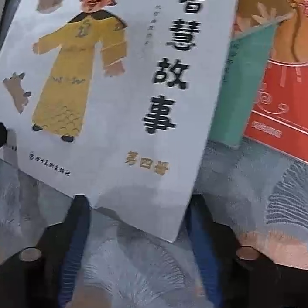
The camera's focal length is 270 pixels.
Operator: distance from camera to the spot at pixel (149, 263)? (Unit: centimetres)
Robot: 12.3
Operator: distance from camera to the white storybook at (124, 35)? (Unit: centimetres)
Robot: 13.2
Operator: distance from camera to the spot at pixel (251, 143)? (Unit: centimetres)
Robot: 11.7
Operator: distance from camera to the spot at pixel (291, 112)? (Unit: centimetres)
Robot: 10.8
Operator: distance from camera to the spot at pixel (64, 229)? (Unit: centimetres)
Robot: 9.1
